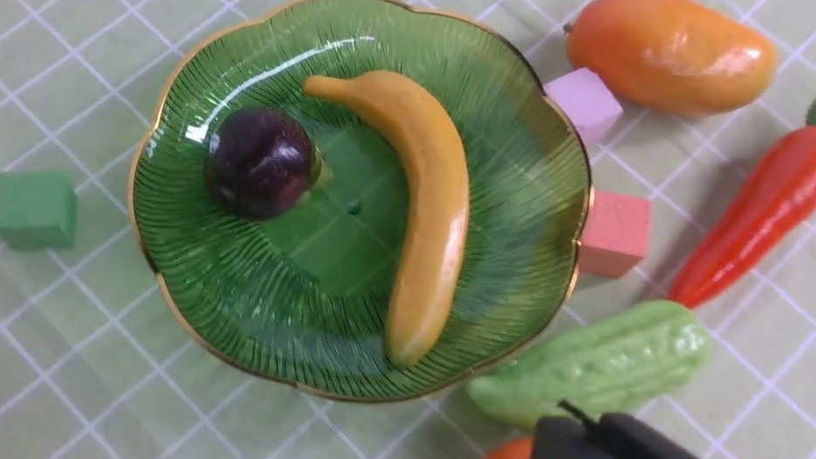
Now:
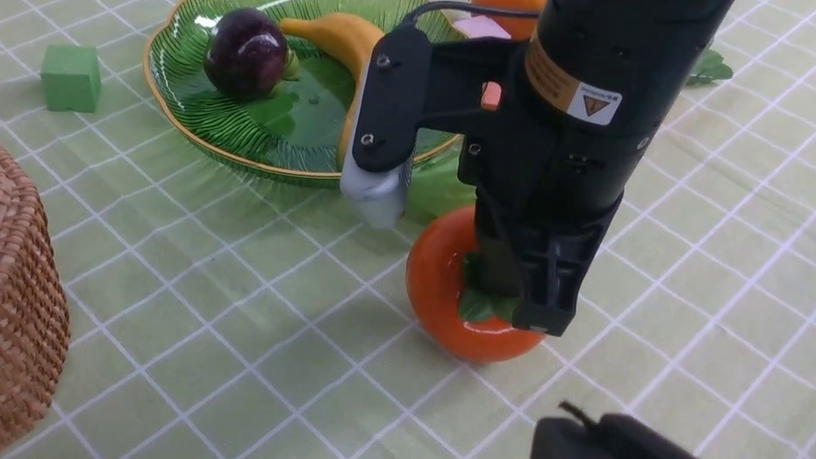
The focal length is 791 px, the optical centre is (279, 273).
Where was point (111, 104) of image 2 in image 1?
[93, 232]
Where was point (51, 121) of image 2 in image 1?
[17, 269]
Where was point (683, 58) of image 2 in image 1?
moved
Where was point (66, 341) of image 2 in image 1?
out of view
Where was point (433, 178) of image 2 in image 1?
[508, 391]
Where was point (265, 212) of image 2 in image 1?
[298, 409]
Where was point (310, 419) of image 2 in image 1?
out of view
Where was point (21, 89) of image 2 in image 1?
out of view
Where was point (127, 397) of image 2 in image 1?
out of view
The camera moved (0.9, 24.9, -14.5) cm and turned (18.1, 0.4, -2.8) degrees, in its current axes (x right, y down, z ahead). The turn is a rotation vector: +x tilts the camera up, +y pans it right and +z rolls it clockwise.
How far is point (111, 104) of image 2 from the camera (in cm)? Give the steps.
Same point in image 1: (93, 232)
Lens distortion: small
Corrected for the turn = (93, 232) rotated by (-18.1, -0.4, 2.8) degrees = (77, 477)
Shift in y = 477 - 104 = 373 px
Pixels from centre = 477 - 273 = 204 px
Depth = (focal length * move down - pixels from centre * move ahead) / shift = (791 * 24.9 - 204 * (-14.5)) / 373 = (19695.9 - (-2958)) / 373 = 22653.9 / 373 = 60.7 cm
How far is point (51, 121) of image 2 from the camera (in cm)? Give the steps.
Same point in image 1: (17, 269)
Lens distortion: small
Corrected for the turn = (17, 269) rotated by (-18.1, -0.4, 2.8) degrees = (-8, 513)
Shift in y = 513 - 121 = 392 px
Pixels from centre = 513 - 273 = 240 px
Depth = (focal length * move down - pixels from centre * move ahead) / shift = (791 * 24.9 - 240 * (-14.5)) / 392 = (19695.9 - (-3480)) / 392 = 23175.9 / 392 = 59.1 cm
